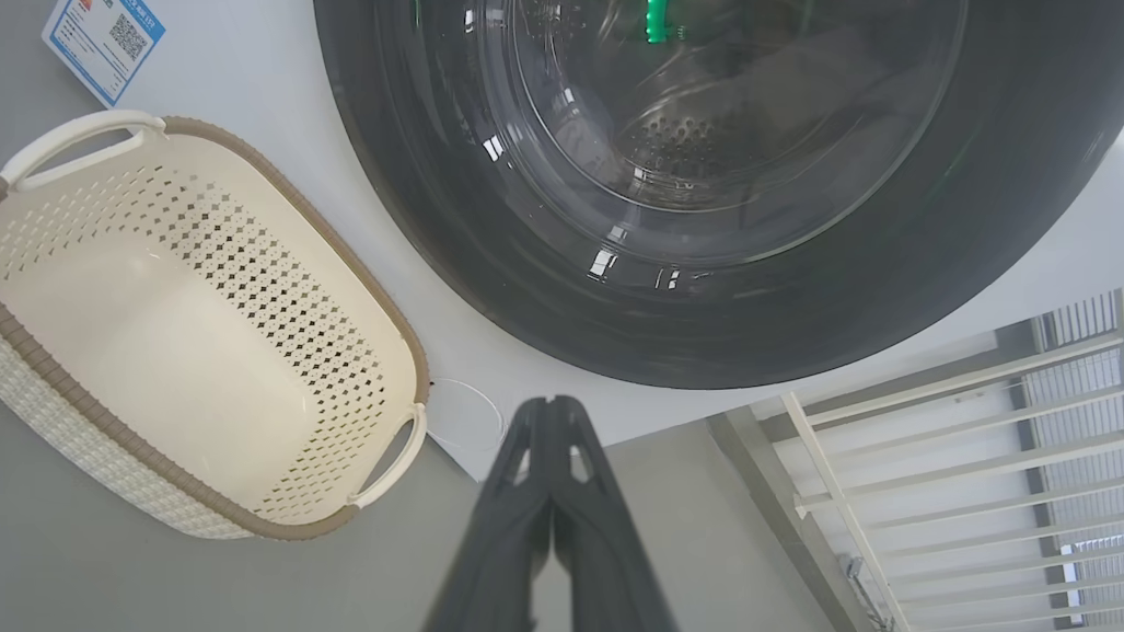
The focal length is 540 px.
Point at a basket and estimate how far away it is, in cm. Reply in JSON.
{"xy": [184, 332], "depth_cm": 44.6}
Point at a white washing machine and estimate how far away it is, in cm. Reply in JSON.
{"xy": [709, 168], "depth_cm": 39.3}
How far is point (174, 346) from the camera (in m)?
0.435
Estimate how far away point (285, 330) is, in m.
0.487
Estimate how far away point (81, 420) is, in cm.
25.6
